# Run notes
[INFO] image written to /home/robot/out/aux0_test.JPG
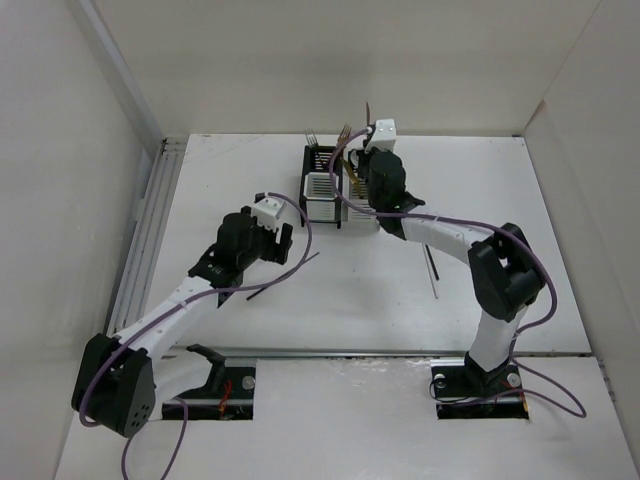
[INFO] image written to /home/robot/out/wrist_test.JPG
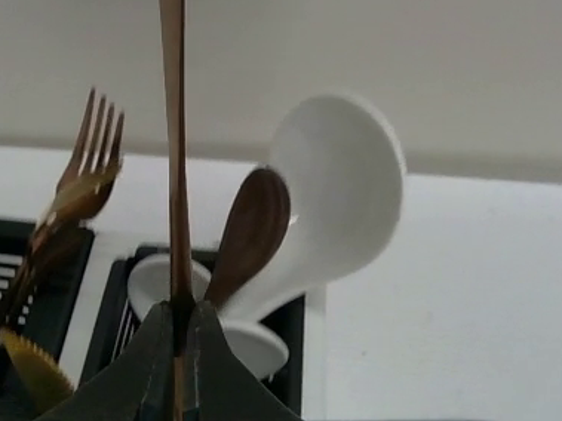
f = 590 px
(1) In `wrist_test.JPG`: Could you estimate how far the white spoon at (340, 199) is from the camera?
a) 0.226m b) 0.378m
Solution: a)
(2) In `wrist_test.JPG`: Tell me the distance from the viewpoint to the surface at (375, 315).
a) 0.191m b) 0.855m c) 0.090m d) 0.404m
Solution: d)
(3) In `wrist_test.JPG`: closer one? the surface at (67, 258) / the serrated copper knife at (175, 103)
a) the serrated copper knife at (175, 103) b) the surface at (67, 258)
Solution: a)
